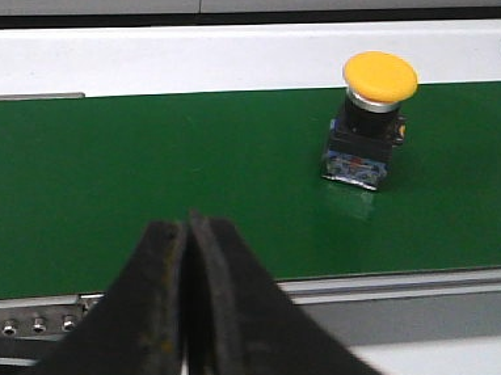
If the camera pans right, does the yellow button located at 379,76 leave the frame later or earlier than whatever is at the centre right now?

later

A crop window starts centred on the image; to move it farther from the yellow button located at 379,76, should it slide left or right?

left

